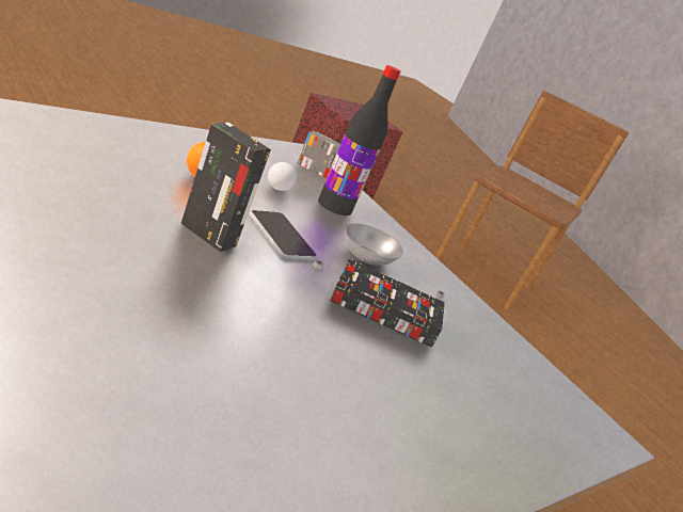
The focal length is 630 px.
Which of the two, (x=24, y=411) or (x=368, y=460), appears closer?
(x=24, y=411)

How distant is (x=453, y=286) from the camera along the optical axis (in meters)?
1.188

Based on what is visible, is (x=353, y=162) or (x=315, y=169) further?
(x=315, y=169)

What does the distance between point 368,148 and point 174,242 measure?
0.445m

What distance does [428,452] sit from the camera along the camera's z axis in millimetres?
755

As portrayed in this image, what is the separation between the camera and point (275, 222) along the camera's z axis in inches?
43.81

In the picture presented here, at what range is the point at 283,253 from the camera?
1.026 meters

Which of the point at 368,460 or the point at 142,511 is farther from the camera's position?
the point at 368,460

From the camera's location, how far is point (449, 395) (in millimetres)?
876

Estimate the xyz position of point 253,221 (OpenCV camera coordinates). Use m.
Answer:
(-0.154, -0.061, 1.102)

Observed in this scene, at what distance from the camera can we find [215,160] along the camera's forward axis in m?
0.934

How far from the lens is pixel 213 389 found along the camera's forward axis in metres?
0.707

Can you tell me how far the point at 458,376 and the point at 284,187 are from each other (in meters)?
0.525

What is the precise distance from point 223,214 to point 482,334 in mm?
477

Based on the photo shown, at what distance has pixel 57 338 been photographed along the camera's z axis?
0.682 meters

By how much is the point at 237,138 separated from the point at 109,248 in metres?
0.237

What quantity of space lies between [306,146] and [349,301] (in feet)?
1.830

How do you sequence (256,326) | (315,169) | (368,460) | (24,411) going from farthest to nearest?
(315,169), (256,326), (368,460), (24,411)

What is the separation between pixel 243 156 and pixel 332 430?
0.411 meters

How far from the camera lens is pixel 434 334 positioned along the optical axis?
956mm

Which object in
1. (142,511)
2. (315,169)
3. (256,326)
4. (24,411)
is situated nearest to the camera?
(142,511)

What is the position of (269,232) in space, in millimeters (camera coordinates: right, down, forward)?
(-123, -41, 1072)

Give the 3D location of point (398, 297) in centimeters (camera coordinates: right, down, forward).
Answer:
(9.0, 6.4, 98.6)
